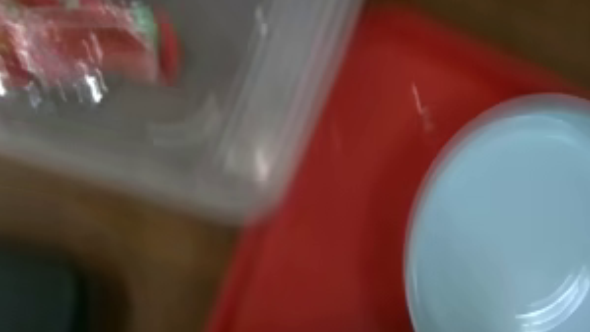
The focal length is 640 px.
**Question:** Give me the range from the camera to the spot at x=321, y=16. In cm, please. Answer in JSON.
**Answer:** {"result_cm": 33.7}

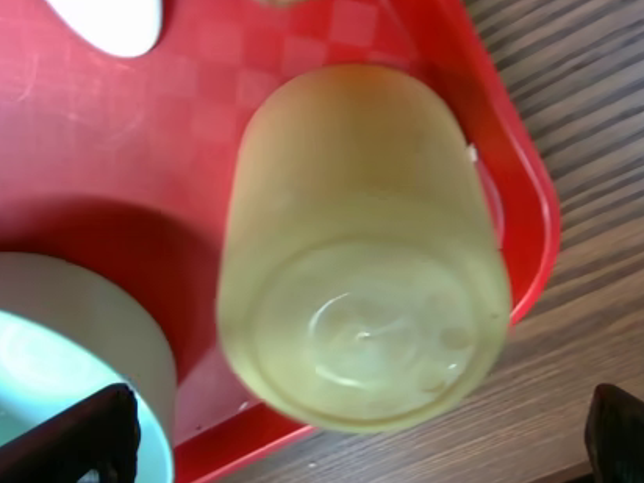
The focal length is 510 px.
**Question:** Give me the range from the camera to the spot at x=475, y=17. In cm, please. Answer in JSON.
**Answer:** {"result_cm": 14.6}

